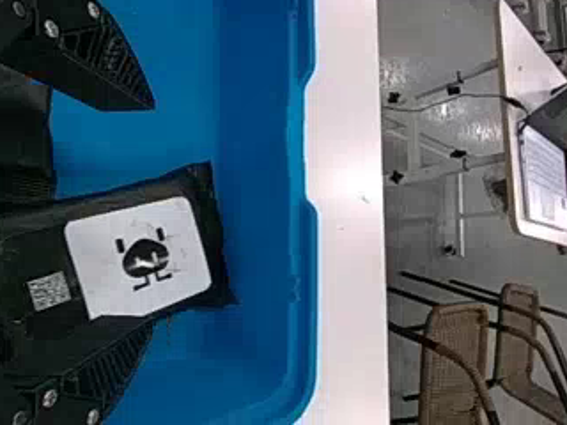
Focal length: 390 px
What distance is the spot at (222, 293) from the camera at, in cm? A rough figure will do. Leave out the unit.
23

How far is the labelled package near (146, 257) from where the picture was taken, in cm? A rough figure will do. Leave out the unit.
20

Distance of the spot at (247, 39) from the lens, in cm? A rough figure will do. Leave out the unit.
26

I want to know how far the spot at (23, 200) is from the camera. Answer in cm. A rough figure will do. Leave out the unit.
18

